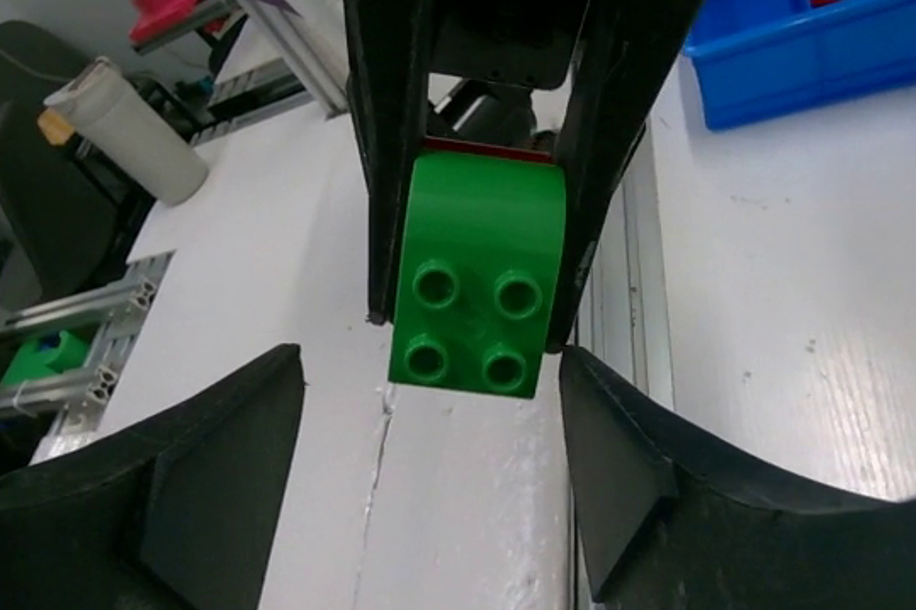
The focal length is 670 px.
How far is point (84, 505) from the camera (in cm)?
6.3
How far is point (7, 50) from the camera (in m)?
2.34
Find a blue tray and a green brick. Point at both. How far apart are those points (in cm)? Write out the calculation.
Blue tray: pixel (770, 53), depth ≈ 46.8 cm
Green brick: pixel (483, 237), depth ≈ 13.2 cm
Gap across the image ≈ 26.3 cm
Depth gap = 46.8 − 13.2 = 33.6 cm
Straight-line distance = √(gap across the image² + depth gap²) = √(26.3² + 33.6²) = 42.7 cm
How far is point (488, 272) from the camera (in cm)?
13.3
